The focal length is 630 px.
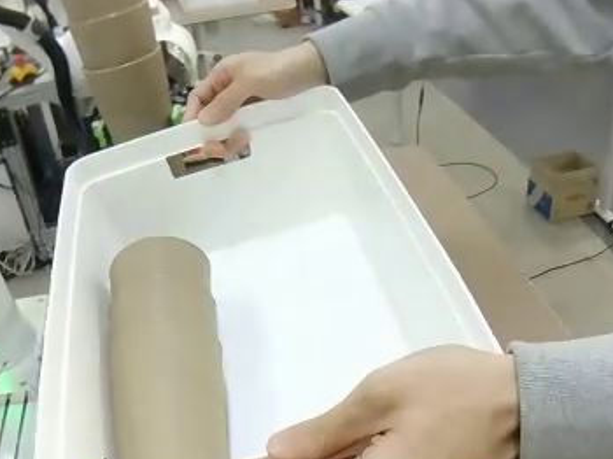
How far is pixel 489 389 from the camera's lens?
0.263 m

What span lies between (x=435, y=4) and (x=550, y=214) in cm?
214.1

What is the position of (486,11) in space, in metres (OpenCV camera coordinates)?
(0.164, -0.199, 0.536)

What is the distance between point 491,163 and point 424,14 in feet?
8.455

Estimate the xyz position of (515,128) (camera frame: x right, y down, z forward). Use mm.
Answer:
(1152, -566, 3324)

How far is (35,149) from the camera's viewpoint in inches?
94.06

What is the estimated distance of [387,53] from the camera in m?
0.562

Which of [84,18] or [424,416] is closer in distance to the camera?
[424,416]

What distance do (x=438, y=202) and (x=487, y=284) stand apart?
20.8cm

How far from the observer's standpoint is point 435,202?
95.9 centimetres

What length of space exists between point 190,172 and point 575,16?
0.384 meters

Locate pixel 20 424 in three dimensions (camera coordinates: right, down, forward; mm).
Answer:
(-406, 274, 801)

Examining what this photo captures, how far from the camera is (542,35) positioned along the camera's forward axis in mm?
533

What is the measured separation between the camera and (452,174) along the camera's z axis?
2.932m

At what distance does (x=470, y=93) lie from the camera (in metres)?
3.802

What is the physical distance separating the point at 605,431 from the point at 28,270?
2469mm

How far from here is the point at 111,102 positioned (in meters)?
0.645

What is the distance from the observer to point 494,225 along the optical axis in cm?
254.1

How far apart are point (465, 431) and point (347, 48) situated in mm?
396
